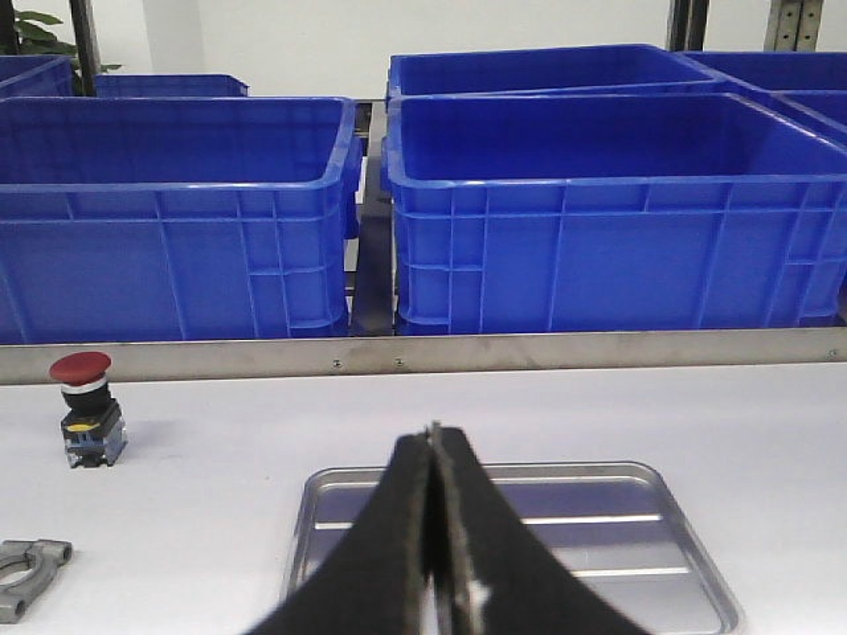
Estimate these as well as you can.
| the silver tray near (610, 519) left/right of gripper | Right. |
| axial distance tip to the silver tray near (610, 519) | 232 mm. |
